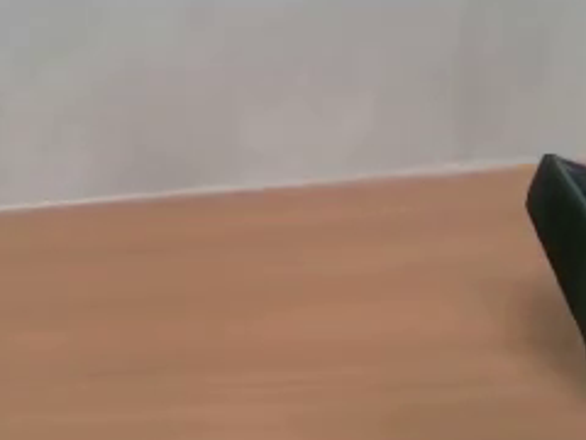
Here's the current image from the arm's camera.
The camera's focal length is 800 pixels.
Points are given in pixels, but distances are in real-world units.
**Question:** Any idea how far pixel x=191, y=431 is from pixel x=15, y=74?
**Answer:** 20.3 inches

**Question:** Is pixel x=267, y=150 nearer than 60 inches to the camera or not? True or false?
**Answer:** true

**Question:** Are the camera and pixel x=279, y=377 separated by more than 13 inches? True or false?
**Answer:** true

**Question:** So how far is pixel x=343, y=316 from pixel x=440, y=389?
**Answer:** 5.2 inches

**Question:** What's the range from the camera to pixel x=15, y=74?
**Answer:** 36.4 inches

**Question:** Find the difference in distance from the camera, pixel x=343, y=316 versus pixel x=191, y=431.
**Answer:** 5.6 inches

